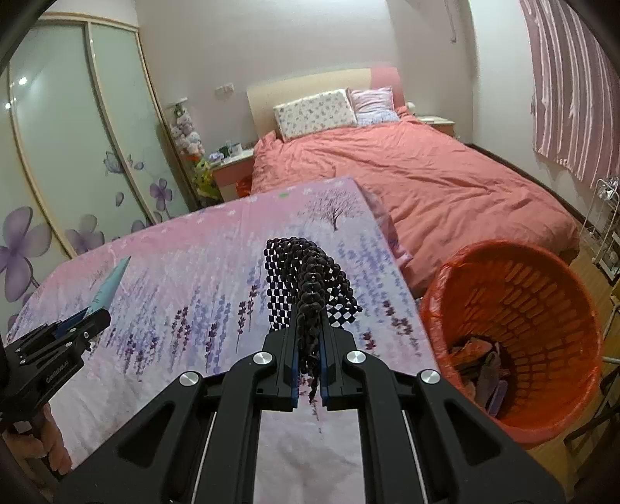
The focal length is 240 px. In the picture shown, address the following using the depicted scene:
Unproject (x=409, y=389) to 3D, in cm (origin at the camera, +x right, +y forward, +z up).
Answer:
(3.4, 6.6, -4.6)

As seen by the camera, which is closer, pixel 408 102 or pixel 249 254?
pixel 249 254

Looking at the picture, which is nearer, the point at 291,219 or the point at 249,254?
the point at 249,254

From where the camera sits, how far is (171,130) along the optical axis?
5.734ft

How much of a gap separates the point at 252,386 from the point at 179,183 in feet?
8.22

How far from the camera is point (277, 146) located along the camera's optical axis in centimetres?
172.8

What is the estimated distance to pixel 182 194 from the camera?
2145 mm

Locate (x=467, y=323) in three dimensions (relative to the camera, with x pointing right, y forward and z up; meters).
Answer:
(0.296, 0.364, -0.133)

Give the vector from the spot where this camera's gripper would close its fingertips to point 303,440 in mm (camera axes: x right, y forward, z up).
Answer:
(-6, 18, -112)

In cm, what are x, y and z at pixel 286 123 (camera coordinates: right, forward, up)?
(-19.2, 181.8, 108.8)

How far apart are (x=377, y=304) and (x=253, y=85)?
230.5cm

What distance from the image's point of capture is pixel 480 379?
314 mm

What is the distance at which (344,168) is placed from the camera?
3.951 feet

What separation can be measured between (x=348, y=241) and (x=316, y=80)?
2.13m

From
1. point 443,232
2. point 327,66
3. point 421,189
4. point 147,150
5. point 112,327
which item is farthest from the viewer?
point 327,66

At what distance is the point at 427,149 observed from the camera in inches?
49.36

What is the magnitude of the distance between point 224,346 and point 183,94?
2.45 meters

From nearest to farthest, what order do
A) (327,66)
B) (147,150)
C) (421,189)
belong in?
(421,189)
(147,150)
(327,66)

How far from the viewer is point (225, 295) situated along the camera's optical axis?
11.41 inches

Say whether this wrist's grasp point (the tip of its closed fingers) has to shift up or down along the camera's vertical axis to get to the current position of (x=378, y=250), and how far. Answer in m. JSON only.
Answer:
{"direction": "up", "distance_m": 0.039}

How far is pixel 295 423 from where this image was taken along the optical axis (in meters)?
0.16

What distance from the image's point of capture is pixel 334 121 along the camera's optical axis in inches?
72.09

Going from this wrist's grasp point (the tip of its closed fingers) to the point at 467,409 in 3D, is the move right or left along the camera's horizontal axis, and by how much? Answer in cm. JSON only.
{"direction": "right", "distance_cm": 4.5}

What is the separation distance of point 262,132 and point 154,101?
1.18 meters

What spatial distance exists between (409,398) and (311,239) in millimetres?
290

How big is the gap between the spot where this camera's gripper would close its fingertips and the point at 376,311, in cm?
12.4
